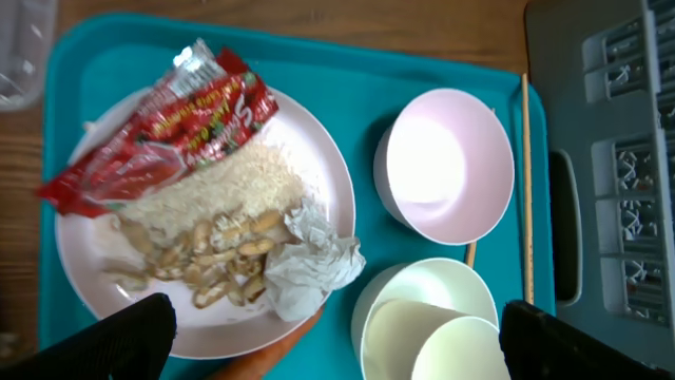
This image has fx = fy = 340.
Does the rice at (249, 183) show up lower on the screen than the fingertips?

no

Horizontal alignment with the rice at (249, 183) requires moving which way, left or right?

left

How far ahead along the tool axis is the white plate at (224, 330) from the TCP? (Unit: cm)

approximately 9.7 cm

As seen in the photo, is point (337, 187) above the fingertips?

yes

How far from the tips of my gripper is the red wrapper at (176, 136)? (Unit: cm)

approximately 16.0 cm

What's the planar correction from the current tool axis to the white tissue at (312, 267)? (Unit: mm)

16 mm left, then 69 mm down

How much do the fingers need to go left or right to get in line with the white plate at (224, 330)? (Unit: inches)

3.1 in left

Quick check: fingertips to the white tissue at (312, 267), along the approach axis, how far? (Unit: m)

approximately 0.106 m

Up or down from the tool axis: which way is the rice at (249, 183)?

down

